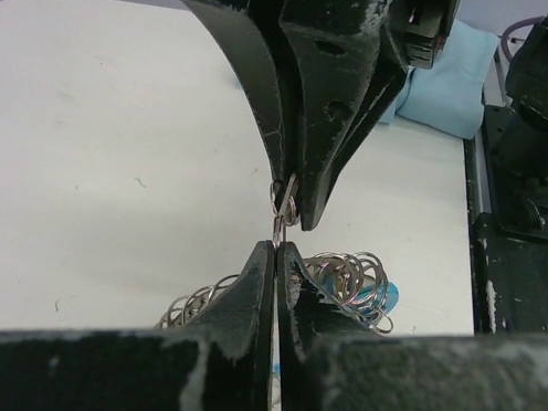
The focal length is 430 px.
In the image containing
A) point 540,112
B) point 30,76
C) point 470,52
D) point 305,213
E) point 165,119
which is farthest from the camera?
point 470,52

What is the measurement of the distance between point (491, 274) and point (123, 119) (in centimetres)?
39.8

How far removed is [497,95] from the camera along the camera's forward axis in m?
0.535

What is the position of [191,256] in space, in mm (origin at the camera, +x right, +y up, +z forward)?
(-68, -42, 358)

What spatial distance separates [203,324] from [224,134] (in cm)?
40.0

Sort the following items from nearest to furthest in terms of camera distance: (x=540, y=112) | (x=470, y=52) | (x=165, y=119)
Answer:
(x=540, y=112) < (x=165, y=119) < (x=470, y=52)

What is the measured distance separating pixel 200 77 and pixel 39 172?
222 mm

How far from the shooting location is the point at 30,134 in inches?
17.95

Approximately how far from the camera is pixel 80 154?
438 millimetres

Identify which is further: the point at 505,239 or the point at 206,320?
the point at 505,239

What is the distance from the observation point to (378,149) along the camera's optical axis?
45.5cm

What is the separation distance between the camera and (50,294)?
1.086 ft

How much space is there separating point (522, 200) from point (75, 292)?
394 millimetres

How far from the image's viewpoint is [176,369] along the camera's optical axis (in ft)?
0.106

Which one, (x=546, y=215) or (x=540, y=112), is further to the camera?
(x=546, y=215)

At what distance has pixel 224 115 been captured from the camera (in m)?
0.487

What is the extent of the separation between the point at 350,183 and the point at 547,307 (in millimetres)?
193

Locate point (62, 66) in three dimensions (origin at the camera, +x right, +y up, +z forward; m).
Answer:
(-0.270, 0.177, 0.548)

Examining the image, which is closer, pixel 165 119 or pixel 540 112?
pixel 540 112

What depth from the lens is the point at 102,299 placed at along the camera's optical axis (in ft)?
1.080

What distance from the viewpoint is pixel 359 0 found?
86 millimetres

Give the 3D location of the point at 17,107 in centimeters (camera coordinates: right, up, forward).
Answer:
(-29.1, 11.1, 48.7)

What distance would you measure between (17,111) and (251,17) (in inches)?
19.01
